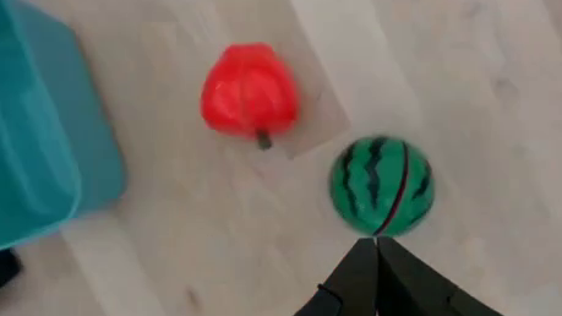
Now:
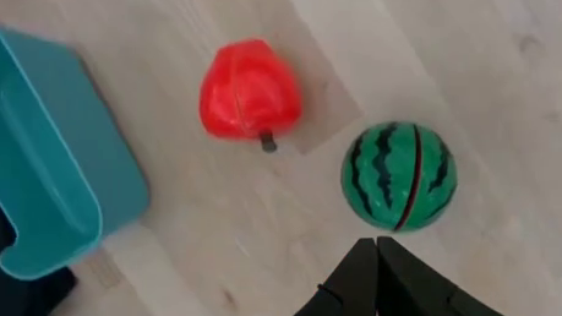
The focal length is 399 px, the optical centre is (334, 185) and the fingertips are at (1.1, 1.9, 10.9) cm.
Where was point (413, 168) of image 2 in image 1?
[400, 176]
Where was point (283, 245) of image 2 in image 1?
[257, 246]
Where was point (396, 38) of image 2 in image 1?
[389, 62]
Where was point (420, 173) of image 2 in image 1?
[406, 181]
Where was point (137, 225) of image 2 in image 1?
[105, 213]
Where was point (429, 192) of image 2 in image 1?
[412, 200]
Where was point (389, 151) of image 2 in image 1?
[380, 158]
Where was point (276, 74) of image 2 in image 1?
[277, 78]
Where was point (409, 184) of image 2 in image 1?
[396, 191]
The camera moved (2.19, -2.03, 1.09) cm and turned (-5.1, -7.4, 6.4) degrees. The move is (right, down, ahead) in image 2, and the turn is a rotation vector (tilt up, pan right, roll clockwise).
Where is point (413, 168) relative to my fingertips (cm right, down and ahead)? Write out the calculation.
Same point in image 1: (400, 176)
Lens distortion: small
With the camera's turn undone = (400, 176) rotated by (5.1, 7.4, -6.4) degrees = (451, 129)
Disparity in y = 129 - 168 = -39 px
Pixels from centre = 129 - 185 = -56 px
Depth = (focal length · move down - pixels from centre · move ahead) / disparity = (399 · (-2.03) - (-56) · 1.09) / (-39) = (-809.97 - (-61.04)) / (-39) = -748.93 / (-39) = 19.2 cm
Right of the camera = (x - centre x) · depth / focal length = (413 - 334) · 19.2 / 399 = 3.8 cm
Down from the camera = (y - centre y) · depth / focal length = (168 - 185) · 19.2 / 399 = -0.8 cm
From the fingertips = (right, down, depth) - fingertips = (3.8, -0.8, 19.2) - (1.1, 1.9, 10.9) = (2.7, -2.7, 8.3) cm
Would the fingertips close on that exact spot? no
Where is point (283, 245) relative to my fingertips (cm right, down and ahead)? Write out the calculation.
Same point in image 1: (257, 246)
Lens distortion: small
With the camera's turn undone = (257, 246) rotated by (5.1, 7.4, -6.4) degrees = (315, 215)
Disparity in x = 315 - 283 = 32 px
Pixels from centre = 315 - 334 = -19 px
Depth = (focal length · move right - pixels from centre · move ahead) / disparity = (399 · 2.19 - (-19) · 1.09) / 32 = (873.81 - (-20.71)) / 32 = 894.52 / 32 = 28.0 cm
Right of the camera = (x - centre x) · depth / focal length = (283 - 334) · 28.0 / 399 = -3.6 cm
Down from the camera = (y - centre y) · depth / focal length = (245 - 185) · 28.0 / 399 = 4.2 cm
From the fingertips = (right, down, depth) - fingertips = (-3.6, 4.2, 28.0) - (1.1, 1.9, 10.9) = (-4.7, 2.3, 17.1) cm
Would the fingertips close on that exact spot? no
